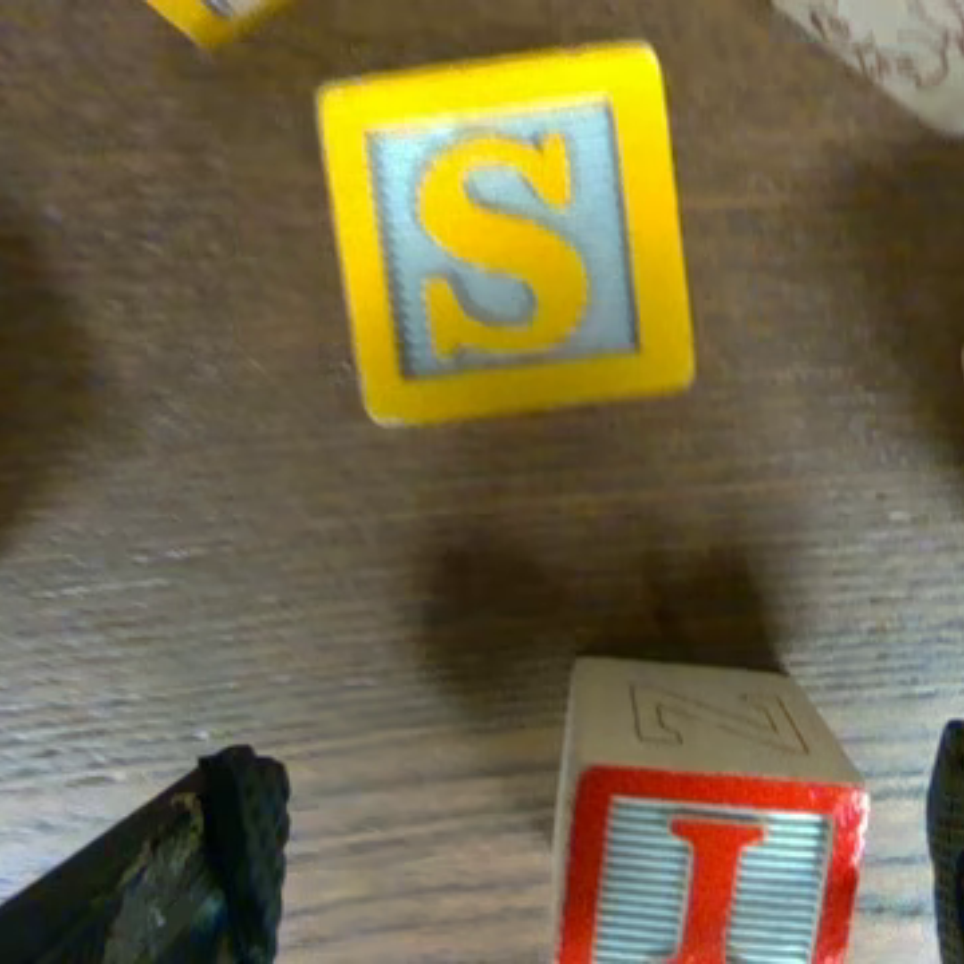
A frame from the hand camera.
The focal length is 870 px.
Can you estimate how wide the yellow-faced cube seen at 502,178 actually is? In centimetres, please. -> 3.1 cm
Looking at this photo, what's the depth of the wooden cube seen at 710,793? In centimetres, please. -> 8.7 cm
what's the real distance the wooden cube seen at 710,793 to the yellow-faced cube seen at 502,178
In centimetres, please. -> 6.2 cm
